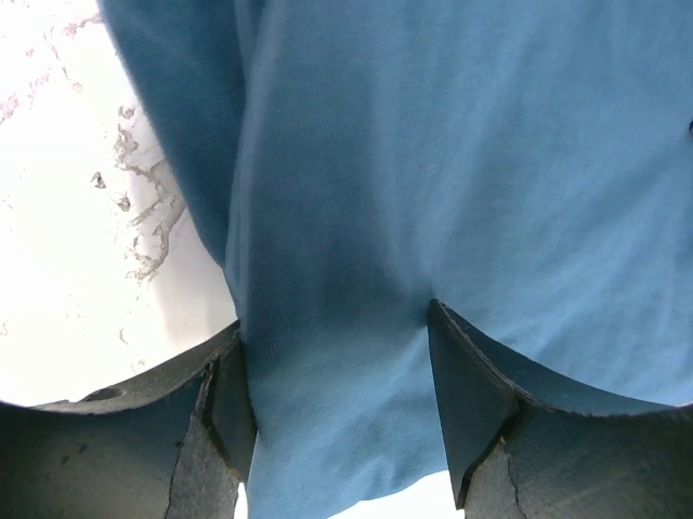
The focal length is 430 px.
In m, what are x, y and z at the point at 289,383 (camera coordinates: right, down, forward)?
(-0.019, 0.037, 0.129)

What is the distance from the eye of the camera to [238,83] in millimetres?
114

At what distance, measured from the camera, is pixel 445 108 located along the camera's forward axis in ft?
0.416

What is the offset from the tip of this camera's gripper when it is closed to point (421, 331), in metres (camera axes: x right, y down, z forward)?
(0.026, 0.006, 0.001)

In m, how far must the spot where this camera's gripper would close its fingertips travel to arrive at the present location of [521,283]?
0.068

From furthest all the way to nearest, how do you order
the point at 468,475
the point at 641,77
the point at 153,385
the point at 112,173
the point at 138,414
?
the point at 641,77 > the point at 112,173 > the point at 468,475 > the point at 153,385 > the point at 138,414

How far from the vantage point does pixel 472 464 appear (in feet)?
0.311

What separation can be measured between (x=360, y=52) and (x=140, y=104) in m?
0.062

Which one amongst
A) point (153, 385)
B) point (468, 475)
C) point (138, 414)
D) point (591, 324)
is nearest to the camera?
point (138, 414)

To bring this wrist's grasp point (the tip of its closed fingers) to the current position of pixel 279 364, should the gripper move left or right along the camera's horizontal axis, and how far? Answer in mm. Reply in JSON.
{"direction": "left", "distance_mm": 20}

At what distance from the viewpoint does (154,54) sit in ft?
0.353

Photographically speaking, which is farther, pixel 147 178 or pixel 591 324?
pixel 591 324

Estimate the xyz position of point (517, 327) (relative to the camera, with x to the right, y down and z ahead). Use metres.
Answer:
(0.066, 0.026, 0.169)

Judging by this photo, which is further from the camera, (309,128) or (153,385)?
(309,128)

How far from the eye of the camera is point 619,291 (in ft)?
0.608

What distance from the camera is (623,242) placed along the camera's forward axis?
176mm

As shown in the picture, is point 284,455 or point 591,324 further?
point 591,324

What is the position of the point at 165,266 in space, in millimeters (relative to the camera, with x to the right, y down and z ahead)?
(-60, 2, 135)

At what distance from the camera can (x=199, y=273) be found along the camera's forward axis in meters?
0.140

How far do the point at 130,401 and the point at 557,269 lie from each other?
15.4cm

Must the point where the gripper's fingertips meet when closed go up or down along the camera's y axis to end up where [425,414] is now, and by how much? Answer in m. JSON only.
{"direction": "down", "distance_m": 0.042}

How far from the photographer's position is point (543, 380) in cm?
8.4

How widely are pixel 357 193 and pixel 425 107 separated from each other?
32mm

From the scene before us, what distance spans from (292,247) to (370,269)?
26 millimetres

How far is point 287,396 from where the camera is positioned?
130mm

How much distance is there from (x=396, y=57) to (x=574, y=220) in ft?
0.313

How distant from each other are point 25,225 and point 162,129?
1.86 inches
